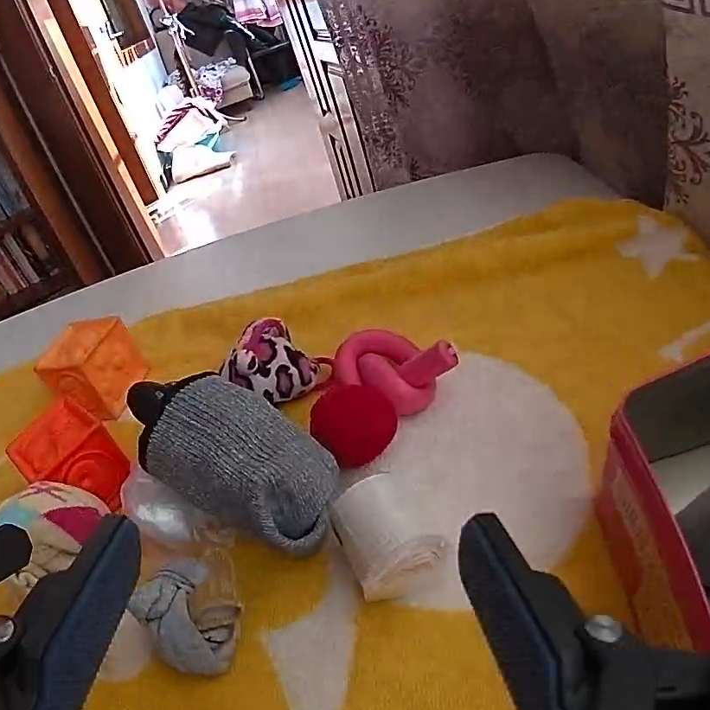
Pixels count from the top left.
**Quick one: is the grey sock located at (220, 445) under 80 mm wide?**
yes

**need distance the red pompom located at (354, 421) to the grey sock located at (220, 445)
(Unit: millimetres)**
about 64 mm

